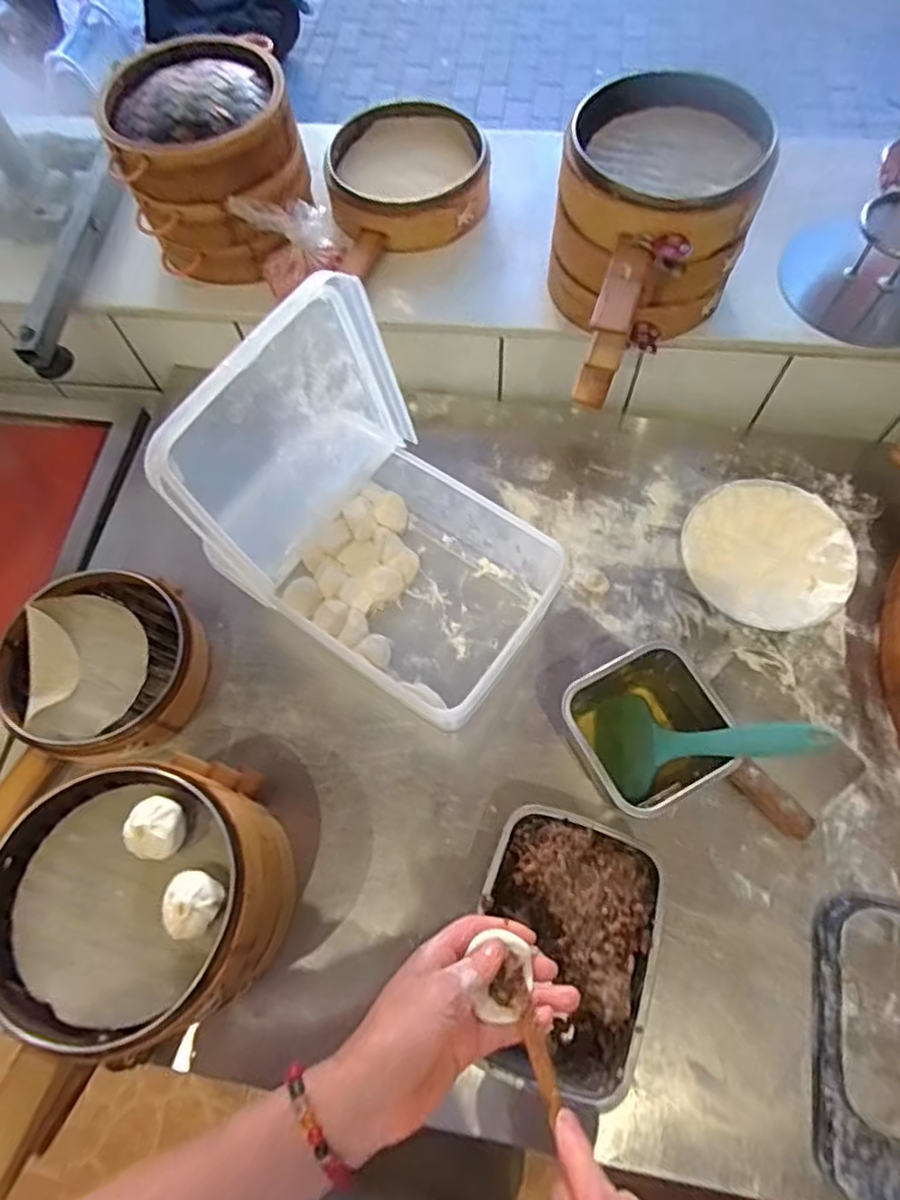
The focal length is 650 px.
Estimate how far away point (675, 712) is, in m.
0.52
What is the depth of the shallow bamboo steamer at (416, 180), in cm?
73.7
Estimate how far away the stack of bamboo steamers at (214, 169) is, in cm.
68.8
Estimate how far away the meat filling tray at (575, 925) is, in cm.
51.7
